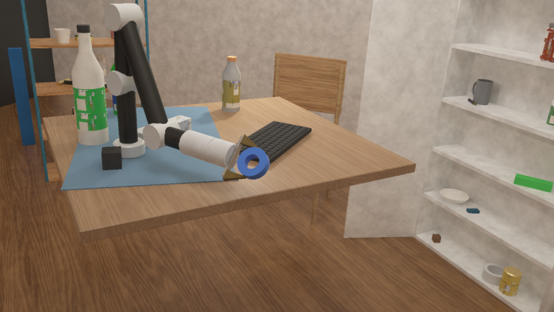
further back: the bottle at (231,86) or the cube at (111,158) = bottle
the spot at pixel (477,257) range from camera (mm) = 2305
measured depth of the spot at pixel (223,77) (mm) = 1539
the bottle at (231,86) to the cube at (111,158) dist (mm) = 577
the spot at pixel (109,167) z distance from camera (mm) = 1071
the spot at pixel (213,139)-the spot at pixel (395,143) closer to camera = spot at pixel (213,139)
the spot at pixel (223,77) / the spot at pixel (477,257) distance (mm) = 1601
